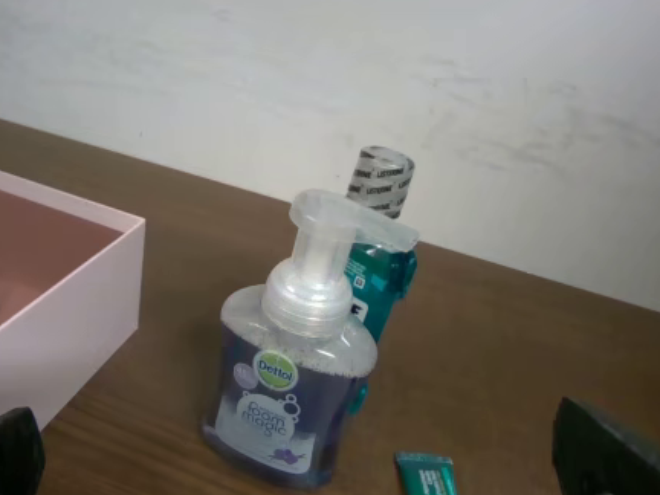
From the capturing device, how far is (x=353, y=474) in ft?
0.981

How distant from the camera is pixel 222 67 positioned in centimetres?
58.0

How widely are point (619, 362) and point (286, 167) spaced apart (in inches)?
16.13

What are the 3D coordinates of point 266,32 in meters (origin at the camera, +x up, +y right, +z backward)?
(0.243, -0.073, -0.558)

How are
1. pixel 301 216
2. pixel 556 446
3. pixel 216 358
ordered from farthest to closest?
pixel 216 358 > pixel 301 216 > pixel 556 446

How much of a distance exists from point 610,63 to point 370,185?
1.308ft

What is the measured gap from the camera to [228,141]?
617 mm

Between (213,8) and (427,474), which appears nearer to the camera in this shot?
(427,474)

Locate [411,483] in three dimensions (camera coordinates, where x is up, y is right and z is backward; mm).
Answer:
(-138, 47, -293)

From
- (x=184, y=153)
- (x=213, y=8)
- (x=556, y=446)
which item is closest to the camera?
(x=556, y=446)

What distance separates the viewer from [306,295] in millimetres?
222

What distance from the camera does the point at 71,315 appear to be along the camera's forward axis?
255 millimetres

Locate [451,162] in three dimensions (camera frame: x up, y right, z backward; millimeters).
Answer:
(98, 138, -592)

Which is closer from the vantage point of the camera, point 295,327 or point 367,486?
point 295,327

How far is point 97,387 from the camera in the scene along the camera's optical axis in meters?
0.299

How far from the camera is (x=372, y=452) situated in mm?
317

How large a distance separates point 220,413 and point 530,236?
469mm

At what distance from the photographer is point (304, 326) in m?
0.224

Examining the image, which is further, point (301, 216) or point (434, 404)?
point (434, 404)

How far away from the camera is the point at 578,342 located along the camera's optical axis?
51.2cm

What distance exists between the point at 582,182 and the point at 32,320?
0.565 metres

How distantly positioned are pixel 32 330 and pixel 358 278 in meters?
0.170

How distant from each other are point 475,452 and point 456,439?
0.015 meters
